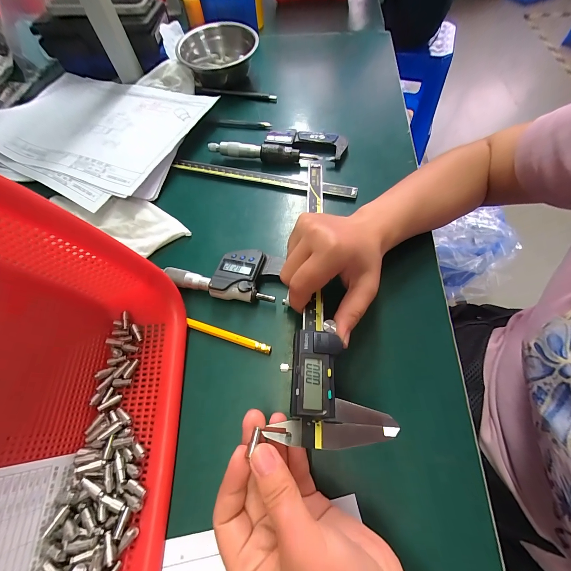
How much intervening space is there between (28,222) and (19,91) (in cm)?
46.1

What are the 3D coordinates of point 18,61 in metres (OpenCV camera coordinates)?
(-0.435, -0.365, 0.433)

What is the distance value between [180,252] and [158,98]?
0.880ft

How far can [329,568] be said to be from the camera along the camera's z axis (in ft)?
0.415

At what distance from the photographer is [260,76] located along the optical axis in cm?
46.6

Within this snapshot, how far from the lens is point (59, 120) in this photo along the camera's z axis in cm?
40.6

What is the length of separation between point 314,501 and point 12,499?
0.193 m

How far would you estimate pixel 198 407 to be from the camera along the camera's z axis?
0.234 metres

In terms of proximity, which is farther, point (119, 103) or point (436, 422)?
point (119, 103)

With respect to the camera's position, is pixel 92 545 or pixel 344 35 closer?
pixel 92 545

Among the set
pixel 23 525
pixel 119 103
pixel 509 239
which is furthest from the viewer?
pixel 509 239

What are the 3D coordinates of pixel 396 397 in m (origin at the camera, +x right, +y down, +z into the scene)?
(0.093, 0.094, 0.223)

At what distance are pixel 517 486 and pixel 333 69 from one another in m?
0.714

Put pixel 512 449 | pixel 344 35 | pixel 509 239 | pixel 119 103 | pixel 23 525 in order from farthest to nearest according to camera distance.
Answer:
1. pixel 509 239
2. pixel 344 35
3. pixel 119 103
4. pixel 512 449
5. pixel 23 525

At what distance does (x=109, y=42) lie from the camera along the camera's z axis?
382mm

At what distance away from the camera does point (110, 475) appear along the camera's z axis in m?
0.199

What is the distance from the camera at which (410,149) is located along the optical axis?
0.357 metres

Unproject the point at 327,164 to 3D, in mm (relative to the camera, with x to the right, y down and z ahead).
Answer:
(55, -160, 351)

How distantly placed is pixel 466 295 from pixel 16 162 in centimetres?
84.3

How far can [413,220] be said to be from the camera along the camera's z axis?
0.827 ft

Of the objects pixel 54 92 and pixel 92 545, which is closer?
pixel 92 545

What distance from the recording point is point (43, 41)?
1.339ft

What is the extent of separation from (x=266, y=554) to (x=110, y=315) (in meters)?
0.224
